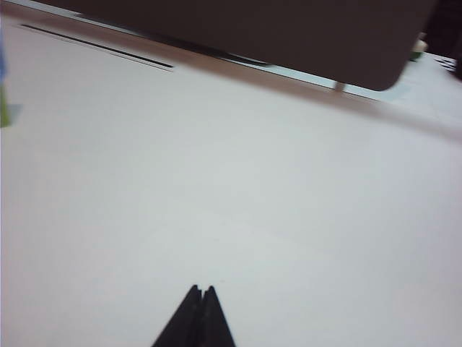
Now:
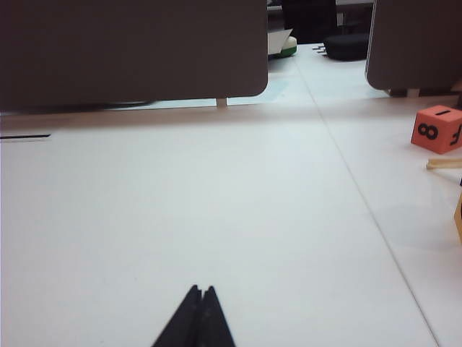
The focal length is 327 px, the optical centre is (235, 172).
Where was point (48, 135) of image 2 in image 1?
[171, 66]
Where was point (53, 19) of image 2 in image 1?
out of view
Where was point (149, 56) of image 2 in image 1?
[287, 19]
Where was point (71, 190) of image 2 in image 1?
[192, 126]
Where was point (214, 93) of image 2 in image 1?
[336, 75]
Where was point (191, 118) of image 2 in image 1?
[306, 94]
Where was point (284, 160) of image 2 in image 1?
[403, 168]
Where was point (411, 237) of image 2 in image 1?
out of view
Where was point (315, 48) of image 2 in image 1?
[438, 60]
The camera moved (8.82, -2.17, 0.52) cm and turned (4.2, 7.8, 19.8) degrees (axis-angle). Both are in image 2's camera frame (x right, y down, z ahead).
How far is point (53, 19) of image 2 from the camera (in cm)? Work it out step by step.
Same point in image 1: out of view, so can't triangulate
Estimated depth ≈ 62.8 cm
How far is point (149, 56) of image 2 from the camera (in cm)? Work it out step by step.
Same point in image 1: (287, 19)
Lens distortion: small
Corrected for the turn = (287, 19) rotated by (-4.2, -7.8, -19.8) degrees = (193, 46)
Parallax in x = 193 - 149 = 44 px
Pixels from centre = 193 - 235 = -42 px
Depth = (focal length * move right - pixels from centre * move ahead) / parallax = (327 * 8.82 - (-42) * 0.52) / 44 = (2884.14 - (-21.84)) / 44 = 2905.98 / 44 = 66.0 cm
